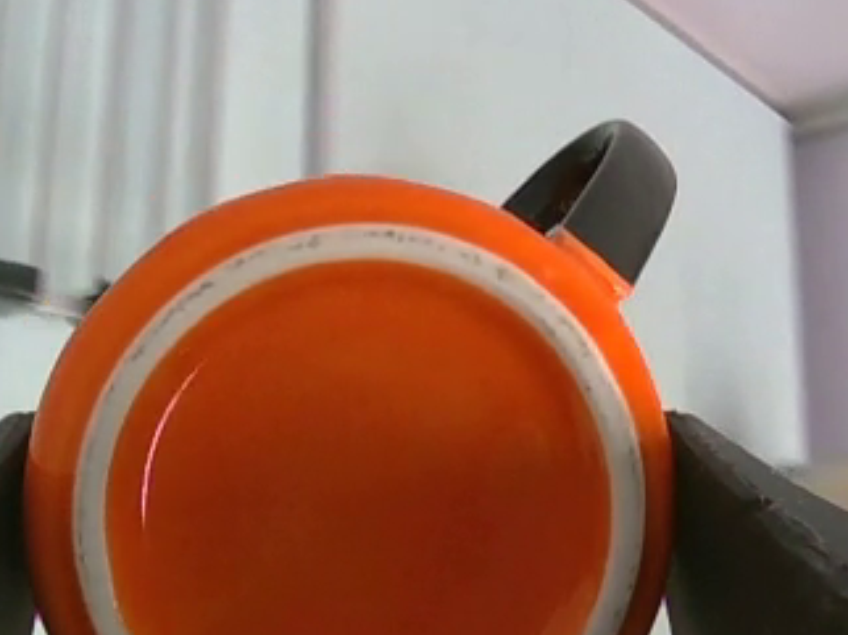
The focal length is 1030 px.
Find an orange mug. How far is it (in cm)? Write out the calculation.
Location: (351, 457)
Edge pixels: (30, 476), (670, 476)
Span in the image = 670 − 30 = 640 px
True span ≈ 7.8 cm
Distance from the camera = focal length × true span ÷ span in the image = 1030 × 7.8 ÷ 640 = 12.6 cm
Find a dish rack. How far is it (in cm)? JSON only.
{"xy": [40, 140], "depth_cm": 41.4}
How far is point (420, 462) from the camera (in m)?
0.13
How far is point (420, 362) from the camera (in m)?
0.13
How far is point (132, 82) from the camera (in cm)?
45.0
